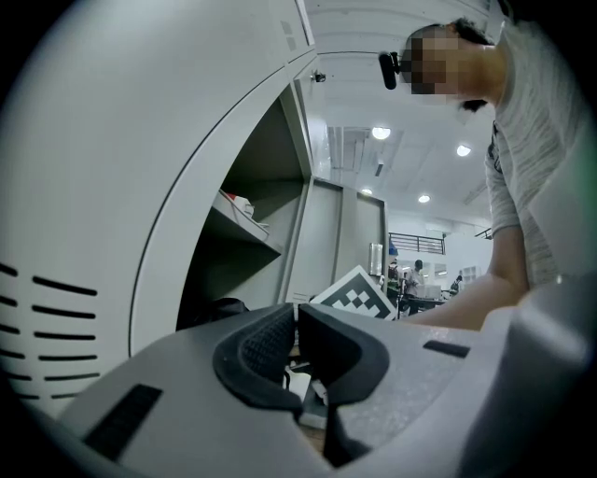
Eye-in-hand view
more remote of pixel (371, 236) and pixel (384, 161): Pixel (384, 161)
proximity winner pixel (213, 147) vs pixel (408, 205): Pixel (213, 147)
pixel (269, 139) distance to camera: 11.7 in
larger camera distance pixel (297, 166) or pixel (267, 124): Pixel (297, 166)
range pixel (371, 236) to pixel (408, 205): 254.0 in
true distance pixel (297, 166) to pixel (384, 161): 185.8 in
